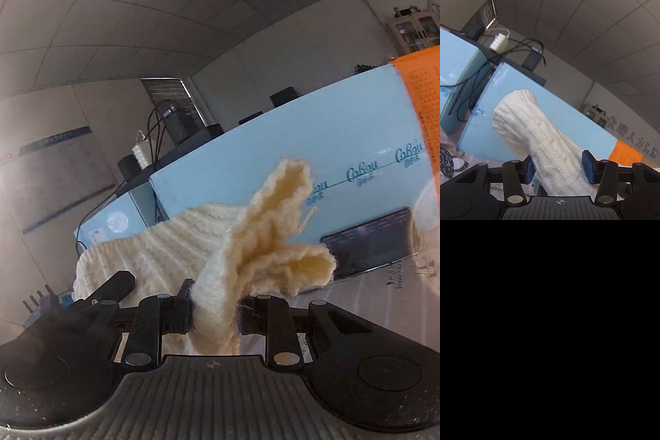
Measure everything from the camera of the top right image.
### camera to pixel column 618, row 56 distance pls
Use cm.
About 259.3 cm.

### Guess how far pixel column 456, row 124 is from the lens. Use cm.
43.1 cm.

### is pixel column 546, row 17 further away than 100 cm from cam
Yep

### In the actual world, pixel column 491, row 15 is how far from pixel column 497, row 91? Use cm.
Around 400.4 cm.

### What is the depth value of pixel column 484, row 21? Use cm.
Estimated at 312.0 cm.

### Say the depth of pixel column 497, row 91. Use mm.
Around 363 mm.

